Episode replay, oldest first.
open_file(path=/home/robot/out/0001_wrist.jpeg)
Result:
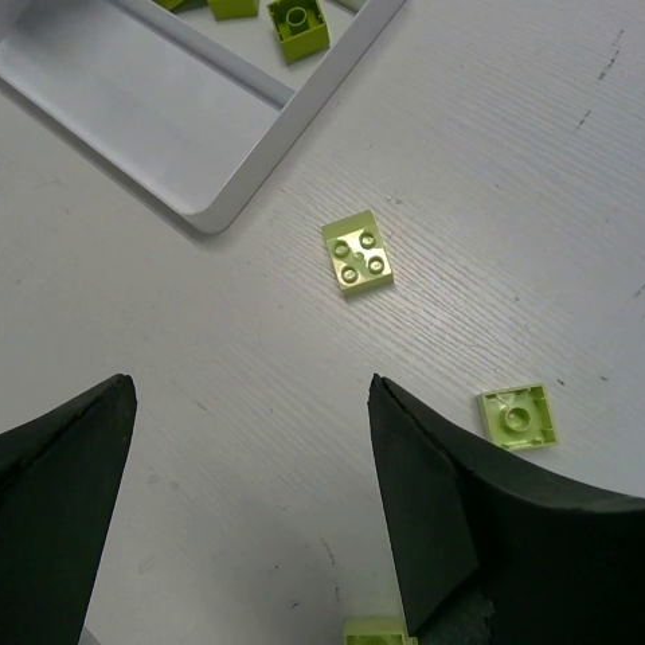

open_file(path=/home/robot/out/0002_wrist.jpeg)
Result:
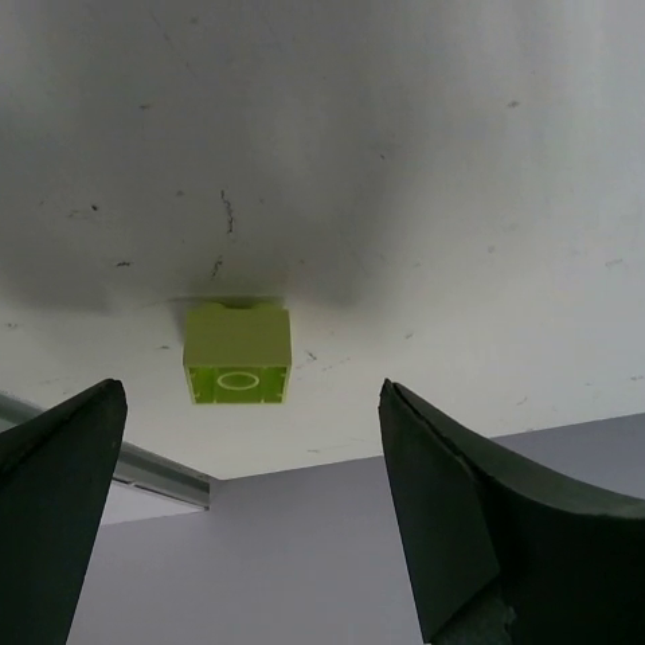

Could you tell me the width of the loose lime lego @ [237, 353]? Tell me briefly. Around 1.3in across.
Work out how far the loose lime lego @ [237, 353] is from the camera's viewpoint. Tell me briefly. 6.1in.
